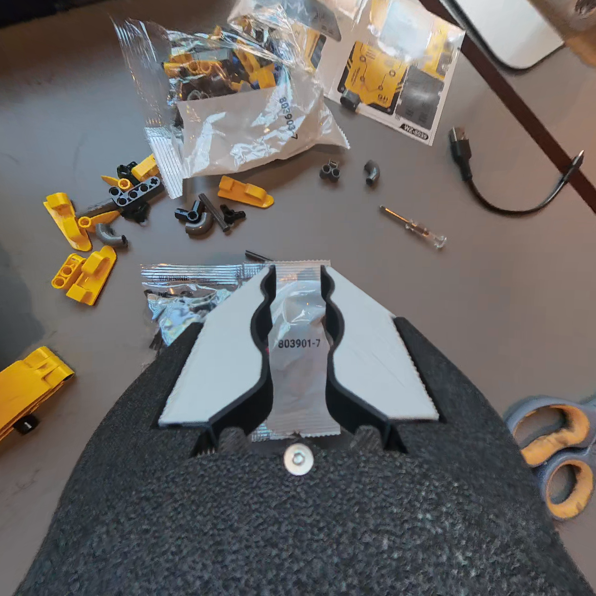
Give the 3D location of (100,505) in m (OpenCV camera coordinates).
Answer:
(-0.037, 0.039, 0.049)

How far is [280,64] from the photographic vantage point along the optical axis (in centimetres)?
17.7

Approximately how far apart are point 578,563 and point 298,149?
382mm

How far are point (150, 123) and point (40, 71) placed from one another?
0.078 m

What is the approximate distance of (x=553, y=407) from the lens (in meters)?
0.210

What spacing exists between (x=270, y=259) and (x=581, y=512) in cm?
31.6

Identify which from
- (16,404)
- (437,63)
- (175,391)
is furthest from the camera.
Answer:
(437,63)

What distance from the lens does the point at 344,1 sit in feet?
0.720

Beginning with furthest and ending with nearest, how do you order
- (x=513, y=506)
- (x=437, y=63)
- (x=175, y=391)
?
(x=437, y=63) → (x=175, y=391) → (x=513, y=506)

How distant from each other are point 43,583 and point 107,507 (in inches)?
0.40

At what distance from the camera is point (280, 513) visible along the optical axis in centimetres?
4.5

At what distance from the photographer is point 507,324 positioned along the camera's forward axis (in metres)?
0.213

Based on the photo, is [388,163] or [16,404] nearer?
[16,404]

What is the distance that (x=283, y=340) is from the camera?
6.44 inches

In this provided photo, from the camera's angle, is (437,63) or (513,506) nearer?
(513,506)

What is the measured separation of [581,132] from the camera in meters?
0.247

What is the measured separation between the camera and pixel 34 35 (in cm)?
17.8

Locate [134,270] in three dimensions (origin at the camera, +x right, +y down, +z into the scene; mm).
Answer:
(-110, -19, 174)

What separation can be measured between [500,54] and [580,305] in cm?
24.3

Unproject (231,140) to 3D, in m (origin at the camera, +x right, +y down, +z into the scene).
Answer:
(-0.043, -0.102, 0.165)

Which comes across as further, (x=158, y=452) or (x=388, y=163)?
(x=388, y=163)

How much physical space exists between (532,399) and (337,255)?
198 millimetres

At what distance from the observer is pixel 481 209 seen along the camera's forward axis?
0.220 m
